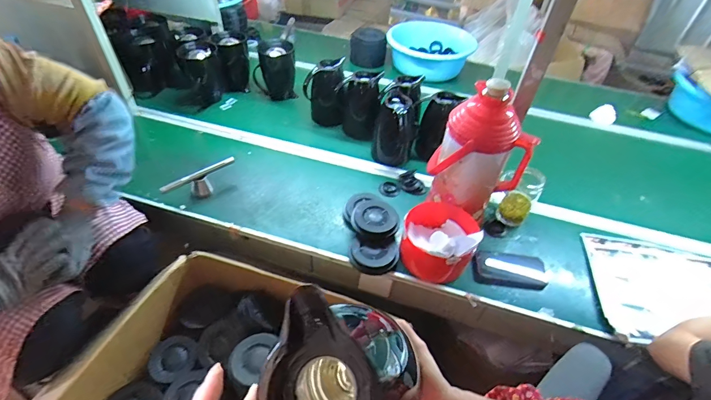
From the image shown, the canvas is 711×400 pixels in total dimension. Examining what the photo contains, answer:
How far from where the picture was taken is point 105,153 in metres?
0.713

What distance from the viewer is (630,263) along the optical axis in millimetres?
959

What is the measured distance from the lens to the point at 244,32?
68.09 inches

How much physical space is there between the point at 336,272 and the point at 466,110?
1.805 ft

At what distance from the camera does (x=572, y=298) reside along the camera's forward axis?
2.858ft

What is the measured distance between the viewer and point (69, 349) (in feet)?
3.110

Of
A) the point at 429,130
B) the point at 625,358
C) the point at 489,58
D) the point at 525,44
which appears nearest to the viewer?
the point at 625,358

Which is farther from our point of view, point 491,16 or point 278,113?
point 491,16

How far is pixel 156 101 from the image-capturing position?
1.339 m

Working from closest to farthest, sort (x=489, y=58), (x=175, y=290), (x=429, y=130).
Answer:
(x=175, y=290) < (x=429, y=130) < (x=489, y=58)

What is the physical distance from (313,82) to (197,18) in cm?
75.4

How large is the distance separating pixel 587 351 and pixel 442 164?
52.6 cm

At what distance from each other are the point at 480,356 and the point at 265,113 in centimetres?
113.6

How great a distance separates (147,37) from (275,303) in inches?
44.27

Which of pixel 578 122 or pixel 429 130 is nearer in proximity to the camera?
pixel 429 130

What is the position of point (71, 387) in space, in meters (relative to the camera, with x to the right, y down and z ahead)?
(-0.575, 0.380, 0.741)

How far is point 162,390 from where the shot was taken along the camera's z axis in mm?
817

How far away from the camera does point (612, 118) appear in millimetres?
1431

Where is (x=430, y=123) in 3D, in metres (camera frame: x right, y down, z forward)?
(0.235, -0.240, 1.143)

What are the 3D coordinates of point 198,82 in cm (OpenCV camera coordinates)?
(-56.6, -42.5, 132.2)

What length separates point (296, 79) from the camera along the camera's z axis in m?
1.417

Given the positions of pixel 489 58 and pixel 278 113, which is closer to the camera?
pixel 278 113

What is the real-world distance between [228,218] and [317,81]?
54.7 cm
